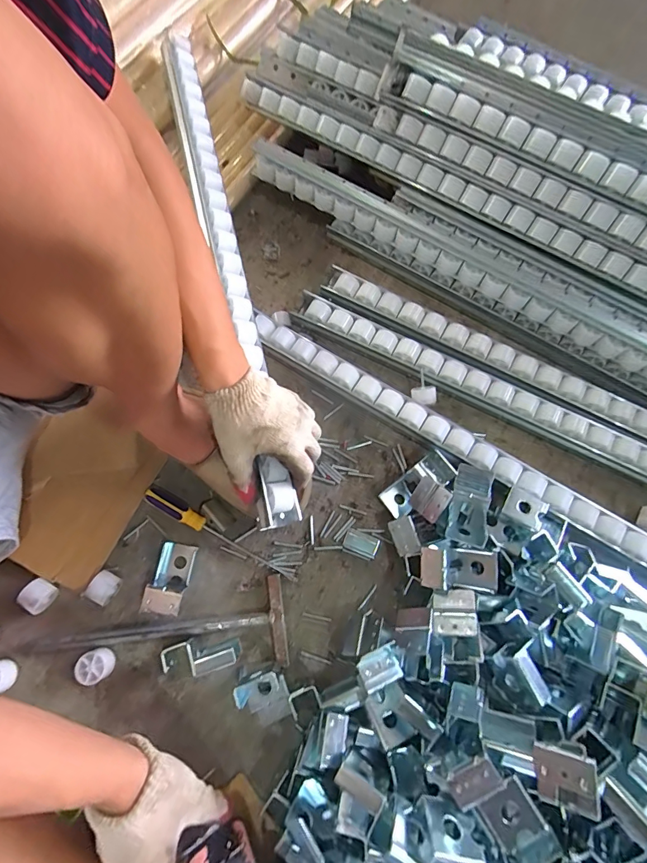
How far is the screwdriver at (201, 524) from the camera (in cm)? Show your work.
Opposite edges: (146, 489), (292, 580)
Actual span across the line of sight ≈ 22.4 cm
Apparent span = √((292 - 146)² + (580 - 489)²) = 172 px
Focal length ≈ 400 px
Depth = focal length · actual span / apparent span = 400 · 22.4 / 172 = 52.1 cm
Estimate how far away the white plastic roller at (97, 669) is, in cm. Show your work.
Opposite edges: (73, 667), (115, 667)
Actual span across the line of sight ≈ 4.8 cm
Apparent span = 115 - 73 = 42 px
Depth = focal length · actual span / apparent span = 400 · 4.8 / 42 = 45.7 cm
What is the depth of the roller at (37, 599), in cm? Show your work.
Opposite edges: (50, 582), (25, 611)
Actual span across the line of sight ≈ 4.6 cm
Apparent span = √((50 - 25)² + (611 - 582)²) = 38 px
Depth = focal length · actual span / apparent span = 400 · 4.6 / 38 = 48.4 cm
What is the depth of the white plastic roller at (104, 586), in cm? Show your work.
Opposite edges: (113, 573), (92, 602)
Actual span across the line of sight ≈ 4.5 cm
Apparent span = √((113 - 92)² + (602 - 573)²) = 36 px
Depth = focal length · actual span / apparent span = 400 · 4.5 / 36 = 50.0 cm
